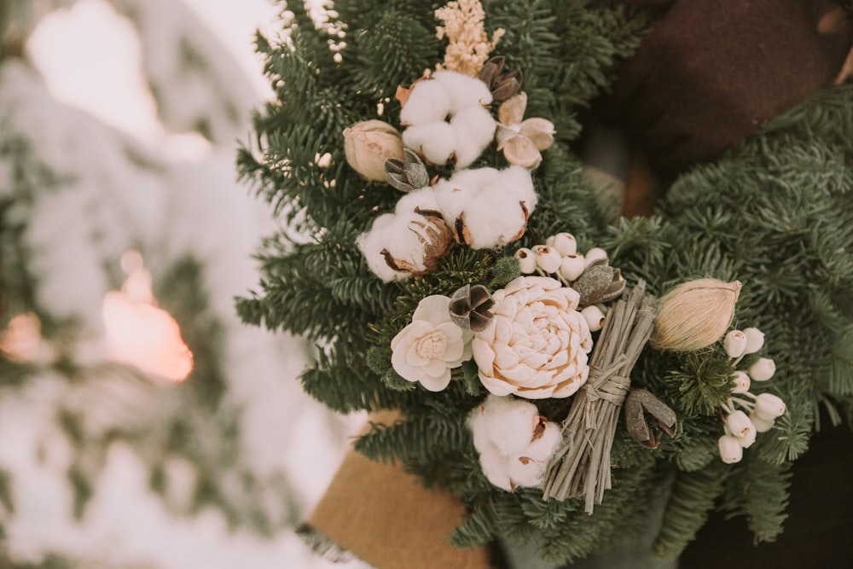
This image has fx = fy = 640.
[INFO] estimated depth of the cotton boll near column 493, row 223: 34 centimeters
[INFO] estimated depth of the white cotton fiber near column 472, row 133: 37 centimeters
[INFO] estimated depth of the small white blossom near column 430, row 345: 33 centimeters
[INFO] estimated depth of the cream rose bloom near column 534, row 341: 33 centimeters
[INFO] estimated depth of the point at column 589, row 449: 37 centimeters
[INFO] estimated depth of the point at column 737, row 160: 48 centimeters
